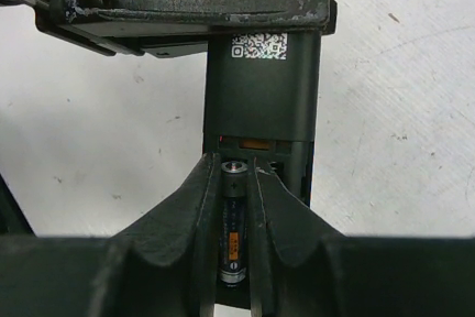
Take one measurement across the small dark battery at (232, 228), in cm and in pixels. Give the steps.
Actual size ≈ 4.2 cm
Edge pixels: (232, 285), (233, 161)
Apparent size = √((233 - 232)² + (285 - 161)²) = 124 px
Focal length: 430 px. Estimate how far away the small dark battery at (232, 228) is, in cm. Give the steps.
Depth = focal length × actual size / apparent size = 430 × 4.2 / 124 = 14.6 cm
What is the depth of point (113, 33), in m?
0.150
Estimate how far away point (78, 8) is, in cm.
13.3
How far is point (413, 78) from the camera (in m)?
0.356
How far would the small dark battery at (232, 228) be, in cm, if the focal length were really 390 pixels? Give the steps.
Depth = focal length × actual size / apparent size = 390 × 4.2 / 124 = 13.2 cm
